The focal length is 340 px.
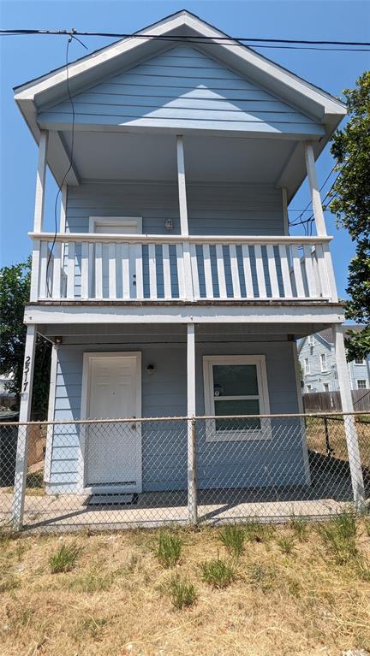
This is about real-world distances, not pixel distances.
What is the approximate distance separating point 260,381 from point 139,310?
284 centimetres

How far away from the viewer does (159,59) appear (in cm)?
560

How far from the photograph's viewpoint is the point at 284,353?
6441 mm

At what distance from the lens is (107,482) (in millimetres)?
5762

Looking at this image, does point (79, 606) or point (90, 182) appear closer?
point (79, 606)

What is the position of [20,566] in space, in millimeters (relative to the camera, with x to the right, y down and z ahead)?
(-1556, 2266, 3258)

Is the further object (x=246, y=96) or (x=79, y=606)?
(x=246, y=96)

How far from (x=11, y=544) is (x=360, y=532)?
3.84 metres

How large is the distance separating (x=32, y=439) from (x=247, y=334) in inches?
219

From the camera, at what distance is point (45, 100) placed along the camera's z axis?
5.10 meters

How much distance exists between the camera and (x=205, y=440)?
5910 mm

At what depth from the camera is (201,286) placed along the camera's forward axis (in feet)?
21.4

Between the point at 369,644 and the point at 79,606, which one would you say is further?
the point at 79,606

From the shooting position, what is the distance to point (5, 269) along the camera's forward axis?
10523 mm

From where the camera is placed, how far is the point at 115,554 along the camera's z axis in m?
3.48

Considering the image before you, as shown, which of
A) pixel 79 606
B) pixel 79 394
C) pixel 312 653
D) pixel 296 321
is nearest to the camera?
pixel 312 653

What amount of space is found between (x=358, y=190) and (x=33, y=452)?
897 centimetres

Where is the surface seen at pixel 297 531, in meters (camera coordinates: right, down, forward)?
(1.26, 2.27, 3.83)

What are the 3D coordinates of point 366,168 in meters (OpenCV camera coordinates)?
(3.44, -3.04, 6.52)

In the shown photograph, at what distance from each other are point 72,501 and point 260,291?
4.20m

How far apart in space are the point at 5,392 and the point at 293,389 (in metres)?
25.0

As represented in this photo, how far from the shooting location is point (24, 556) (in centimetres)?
346

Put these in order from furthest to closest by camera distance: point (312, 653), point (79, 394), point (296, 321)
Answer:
point (79, 394), point (296, 321), point (312, 653)
